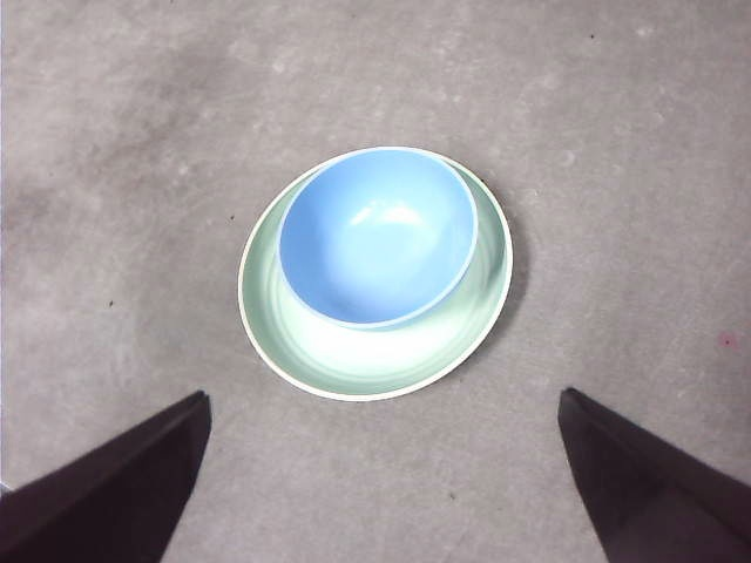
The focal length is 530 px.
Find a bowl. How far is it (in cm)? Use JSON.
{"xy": [379, 237], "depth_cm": 41.1}
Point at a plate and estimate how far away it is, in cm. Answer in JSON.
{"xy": [381, 345], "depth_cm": 37.1}
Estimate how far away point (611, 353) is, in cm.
33.9
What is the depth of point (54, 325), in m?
0.446
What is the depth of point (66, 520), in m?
0.075
